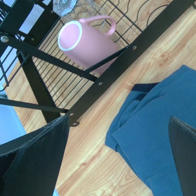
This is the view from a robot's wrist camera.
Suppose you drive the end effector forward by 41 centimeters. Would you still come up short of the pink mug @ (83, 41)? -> No
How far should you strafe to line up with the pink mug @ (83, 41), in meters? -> 0.063 meters left
